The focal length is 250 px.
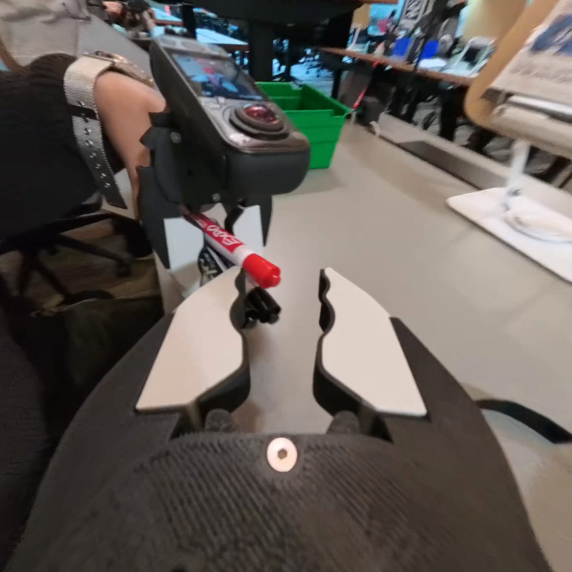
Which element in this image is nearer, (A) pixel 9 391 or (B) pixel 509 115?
(A) pixel 9 391

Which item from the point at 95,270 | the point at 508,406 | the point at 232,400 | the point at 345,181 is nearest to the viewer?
the point at 232,400

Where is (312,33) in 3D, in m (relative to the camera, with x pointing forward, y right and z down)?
(0.801, 0.086, -0.830)

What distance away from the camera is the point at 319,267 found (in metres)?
0.31

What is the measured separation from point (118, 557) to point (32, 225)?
30.9 centimetres

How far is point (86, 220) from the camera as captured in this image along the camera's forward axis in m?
1.22

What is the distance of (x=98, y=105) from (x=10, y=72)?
69mm

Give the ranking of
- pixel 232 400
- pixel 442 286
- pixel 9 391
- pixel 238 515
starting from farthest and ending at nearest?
pixel 442 286
pixel 9 391
pixel 232 400
pixel 238 515

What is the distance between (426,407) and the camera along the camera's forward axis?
0.07m

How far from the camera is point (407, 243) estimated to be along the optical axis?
35.2 centimetres

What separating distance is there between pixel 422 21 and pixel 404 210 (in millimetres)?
2974

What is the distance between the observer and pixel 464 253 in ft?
1.13

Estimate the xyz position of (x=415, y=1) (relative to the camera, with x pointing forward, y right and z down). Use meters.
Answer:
(2.568, 1.352, -2.984)

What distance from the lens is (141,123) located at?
177 millimetres

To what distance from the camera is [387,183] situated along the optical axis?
472mm

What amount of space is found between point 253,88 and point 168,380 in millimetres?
138

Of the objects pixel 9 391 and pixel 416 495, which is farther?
pixel 9 391

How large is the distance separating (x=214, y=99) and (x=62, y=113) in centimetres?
15.9

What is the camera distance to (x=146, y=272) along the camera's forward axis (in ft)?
3.96

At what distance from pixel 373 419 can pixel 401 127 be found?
0.89 metres

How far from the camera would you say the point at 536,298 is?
0.30 meters

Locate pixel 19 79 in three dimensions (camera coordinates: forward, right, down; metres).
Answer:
(0.172, -0.190, -0.147)

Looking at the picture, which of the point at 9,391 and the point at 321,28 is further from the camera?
the point at 321,28
